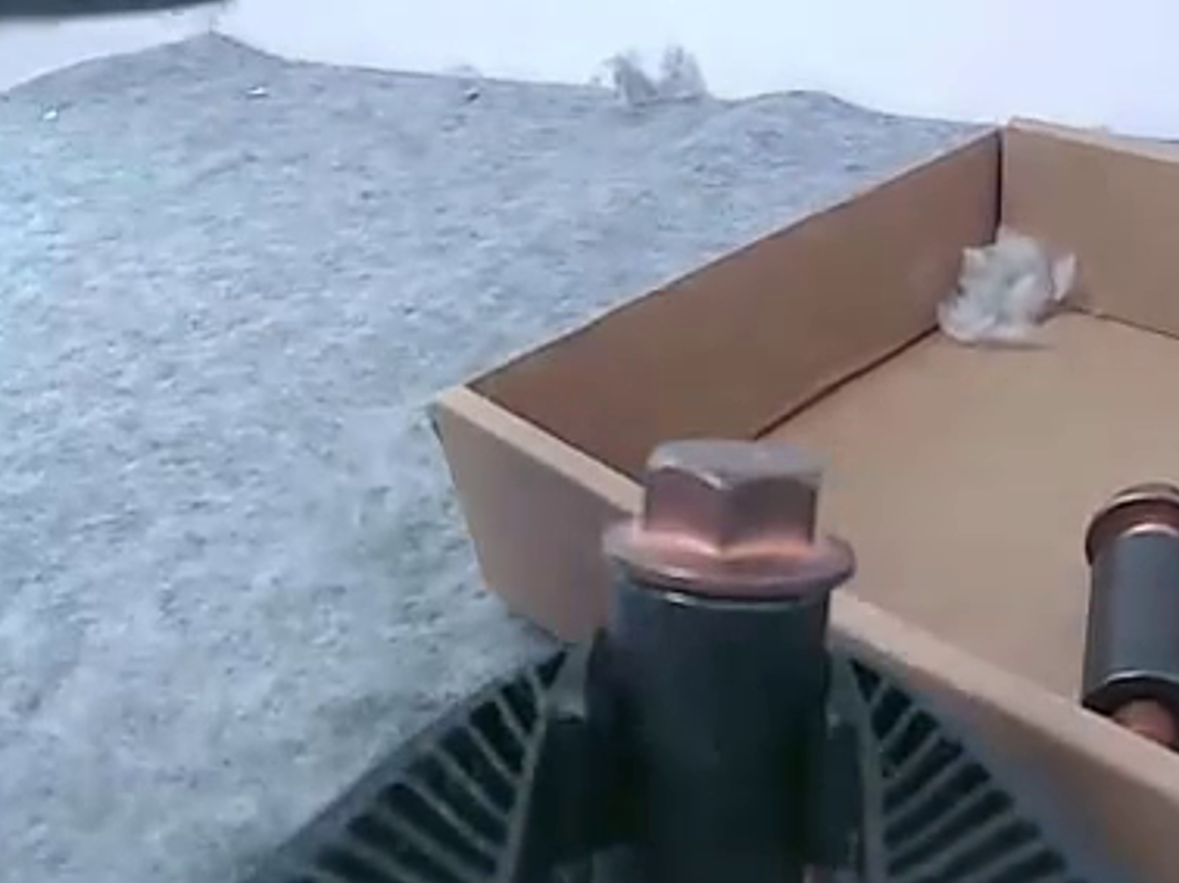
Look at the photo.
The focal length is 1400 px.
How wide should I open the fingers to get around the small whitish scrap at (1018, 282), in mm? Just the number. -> 21
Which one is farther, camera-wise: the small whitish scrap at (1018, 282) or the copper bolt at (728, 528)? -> small whitish scrap
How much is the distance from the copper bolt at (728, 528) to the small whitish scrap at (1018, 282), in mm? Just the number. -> 207
